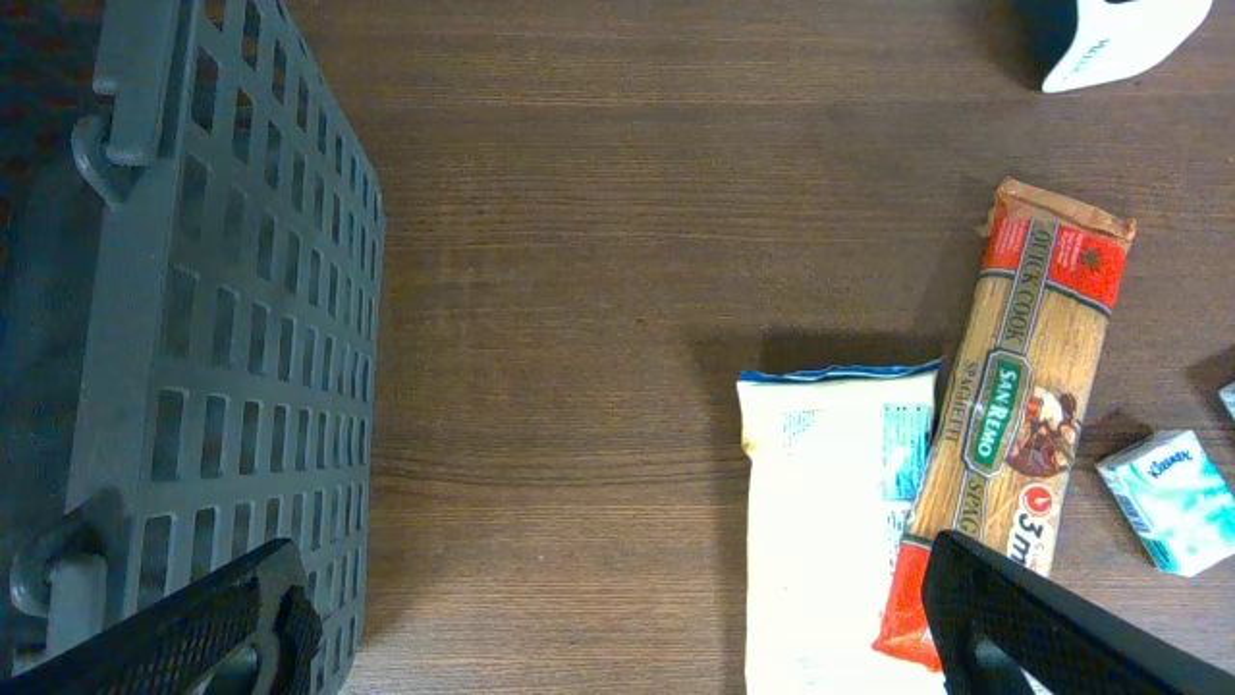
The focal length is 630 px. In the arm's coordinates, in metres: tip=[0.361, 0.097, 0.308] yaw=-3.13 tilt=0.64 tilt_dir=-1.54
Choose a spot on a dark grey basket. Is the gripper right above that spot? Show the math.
Dark grey basket: at (217, 462)
Going straight down, the gripper lands at: (627, 493)
Gap right in the image ≈ -0.144 m
Gap up in the image ≈ 0.017 m
Image right, in the arm's axes = (cos(yaw), sin(yaw)) = (cos(-3.13), sin(-3.13)) = (-1.000, -0.012)
Image up, in the arm's axes = (-sin(yaw), cos(yaw)) = (0.012, -1.000)
Move = gap right × image right + gap up × image up = -0.144 × (-1.000, -0.012) + 0.017 × (0.012, -1.000) = (0.144, -0.015) m
New position = tip + move = (0.361, 0.097) + (0.144, -0.015) = (0.505, 0.082) m
Length of the move = √(0.144² + (-0.015)²) = 0.145 m
Lined up (within 0.02 m)? 0.145 ≥ 0.02, so no
